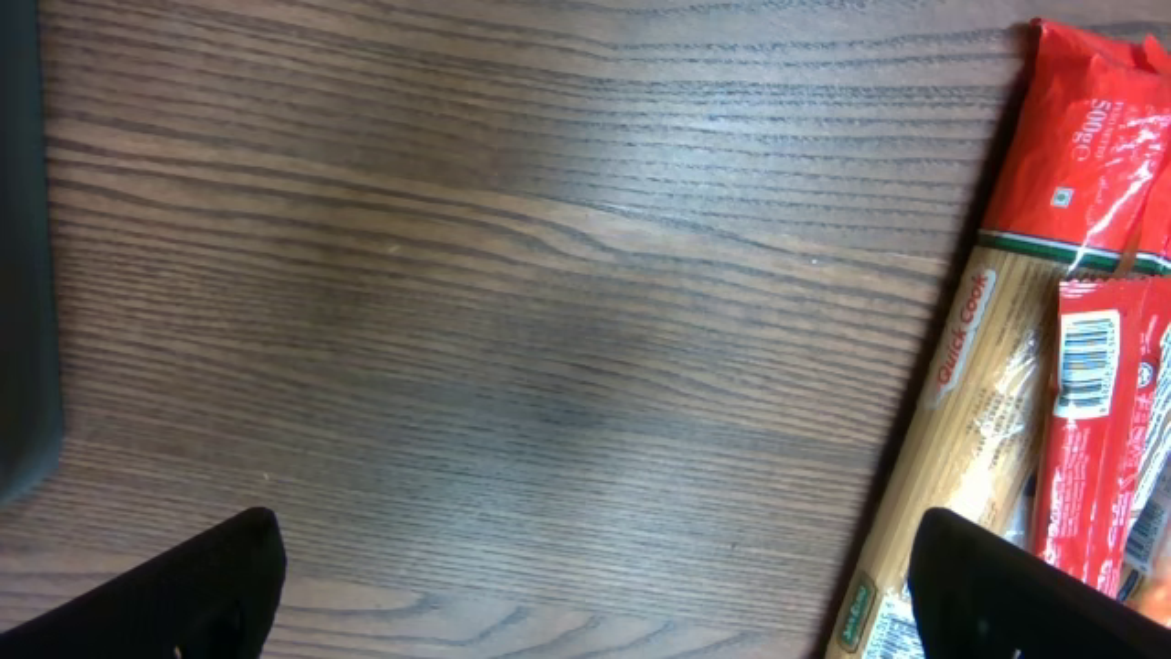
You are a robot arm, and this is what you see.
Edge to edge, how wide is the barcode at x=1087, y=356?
I'd put it at 16 millimetres.
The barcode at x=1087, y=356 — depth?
The barcode at x=1087, y=356 sits about 173 millimetres away.
